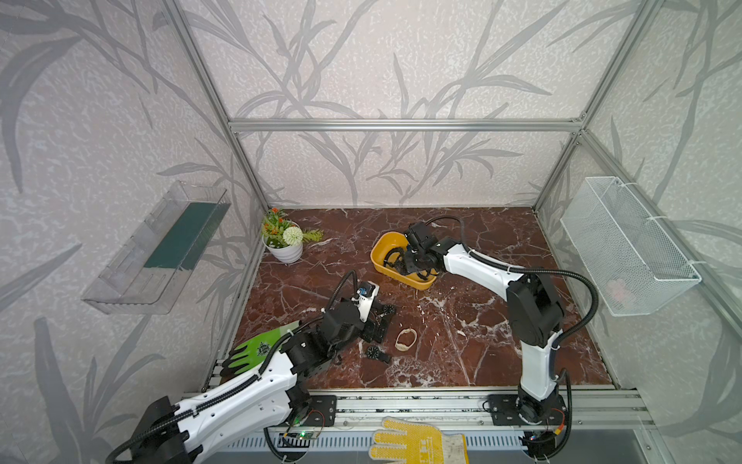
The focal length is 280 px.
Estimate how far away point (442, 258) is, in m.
0.67
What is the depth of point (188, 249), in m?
0.63
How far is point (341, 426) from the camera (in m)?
0.73
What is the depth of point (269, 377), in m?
0.51
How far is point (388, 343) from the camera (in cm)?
86.4
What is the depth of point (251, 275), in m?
1.05
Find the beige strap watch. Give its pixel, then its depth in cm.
(402, 347), 83.9 cm
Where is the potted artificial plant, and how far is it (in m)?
(283, 239), 0.940 m
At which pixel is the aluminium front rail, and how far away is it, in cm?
(306, 410), 66.3 cm
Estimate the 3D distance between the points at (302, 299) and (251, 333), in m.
0.18
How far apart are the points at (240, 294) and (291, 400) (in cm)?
52.4
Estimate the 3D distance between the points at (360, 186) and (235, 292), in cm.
62.3
